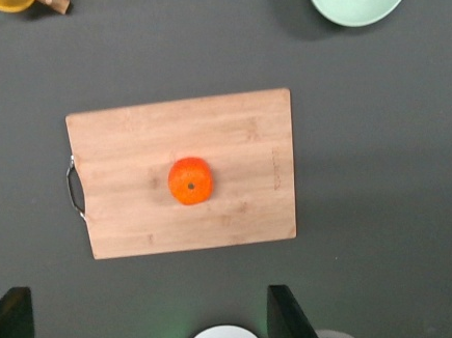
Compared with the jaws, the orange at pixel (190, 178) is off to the right.
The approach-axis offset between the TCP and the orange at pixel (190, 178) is 39.6 cm.
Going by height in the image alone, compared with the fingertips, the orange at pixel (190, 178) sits higher.
